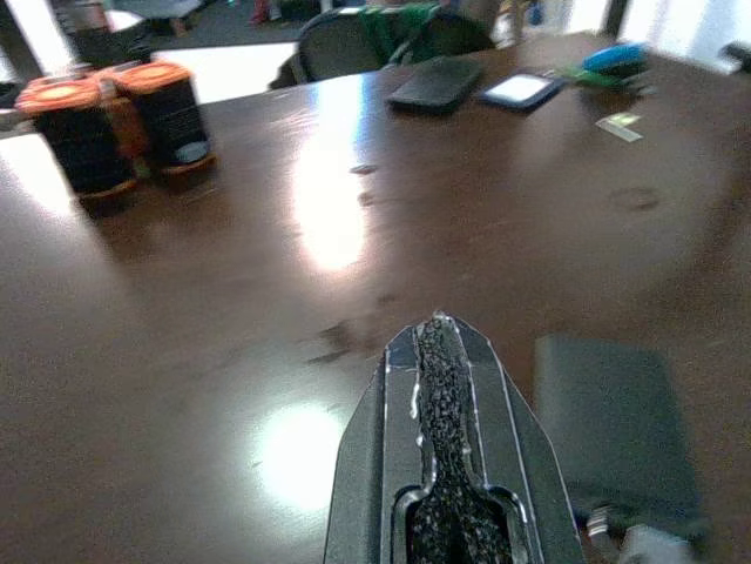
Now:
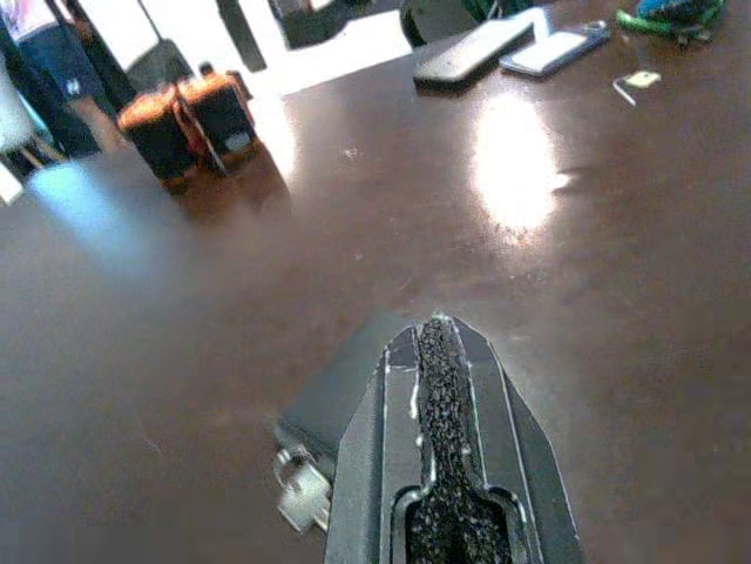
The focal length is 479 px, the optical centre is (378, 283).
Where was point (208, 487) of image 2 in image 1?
hidden
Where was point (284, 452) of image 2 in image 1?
hidden
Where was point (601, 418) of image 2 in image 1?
out of view
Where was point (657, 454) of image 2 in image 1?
out of view
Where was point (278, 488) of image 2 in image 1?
hidden
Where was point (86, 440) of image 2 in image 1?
[158, 529]
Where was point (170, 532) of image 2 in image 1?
out of view
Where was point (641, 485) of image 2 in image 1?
out of view
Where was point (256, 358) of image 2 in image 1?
hidden
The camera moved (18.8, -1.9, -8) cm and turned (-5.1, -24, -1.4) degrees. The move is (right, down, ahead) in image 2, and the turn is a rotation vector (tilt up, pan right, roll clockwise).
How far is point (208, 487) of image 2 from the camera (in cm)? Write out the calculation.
Match in image 1: hidden, so can't triangulate
Estimated depth ≈ 25.2 cm
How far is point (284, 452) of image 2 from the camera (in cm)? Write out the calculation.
Match in image 1: hidden, so can't triangulate
Estimated depth ≈ 25.2 cm
